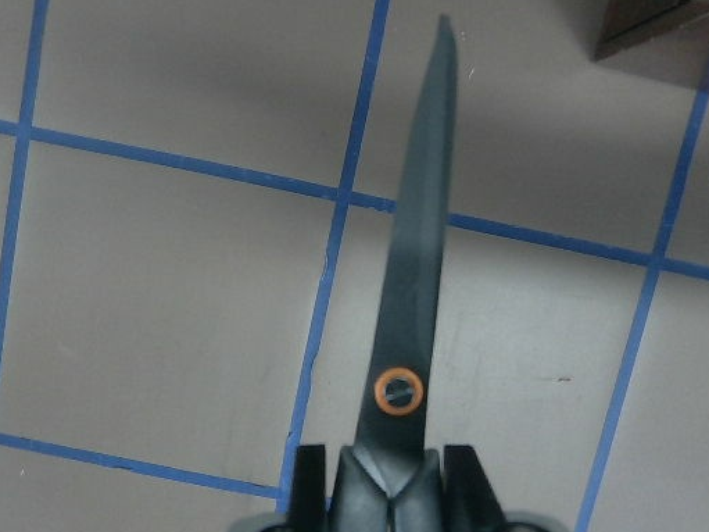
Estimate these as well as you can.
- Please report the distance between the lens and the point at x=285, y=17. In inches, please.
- 17.8 in or so.
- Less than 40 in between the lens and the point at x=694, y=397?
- Yes.
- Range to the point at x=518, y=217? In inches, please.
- Roughly 18.9 in.
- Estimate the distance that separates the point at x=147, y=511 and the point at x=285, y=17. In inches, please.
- Straight line: 15.7 in.
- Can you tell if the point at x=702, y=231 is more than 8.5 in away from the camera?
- Yes.
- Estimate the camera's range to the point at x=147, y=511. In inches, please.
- The depth is 20.3 in.
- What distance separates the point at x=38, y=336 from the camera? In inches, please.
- About 19.3 in.
